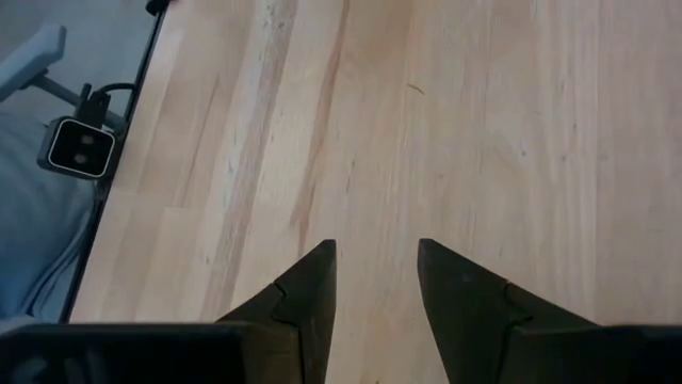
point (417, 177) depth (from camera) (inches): 7.1
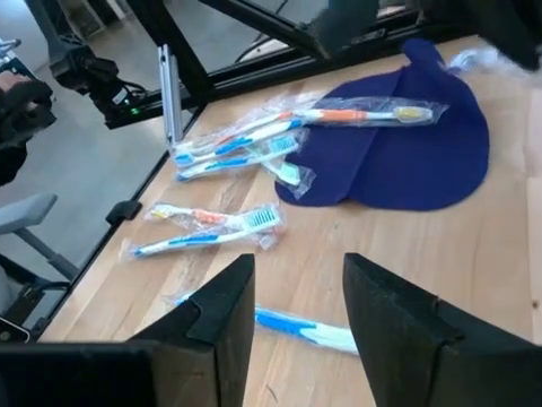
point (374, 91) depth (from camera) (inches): 15.4
